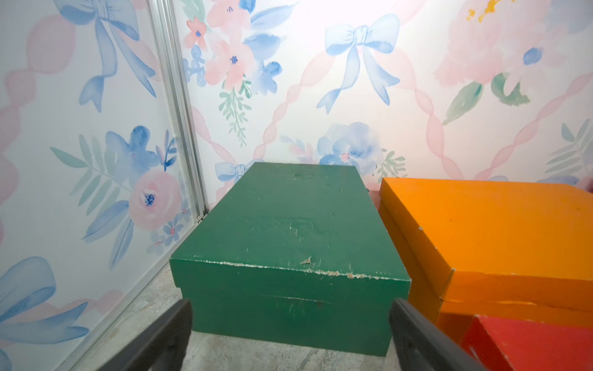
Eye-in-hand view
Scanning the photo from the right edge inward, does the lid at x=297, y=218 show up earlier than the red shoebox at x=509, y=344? No
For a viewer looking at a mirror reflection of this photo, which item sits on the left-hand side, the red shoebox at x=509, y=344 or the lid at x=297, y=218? The red shoebox
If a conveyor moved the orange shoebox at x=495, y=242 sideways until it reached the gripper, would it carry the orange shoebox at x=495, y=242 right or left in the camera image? Left
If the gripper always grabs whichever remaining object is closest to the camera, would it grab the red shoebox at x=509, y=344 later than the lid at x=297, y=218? No
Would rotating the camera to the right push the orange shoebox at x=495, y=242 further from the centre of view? No
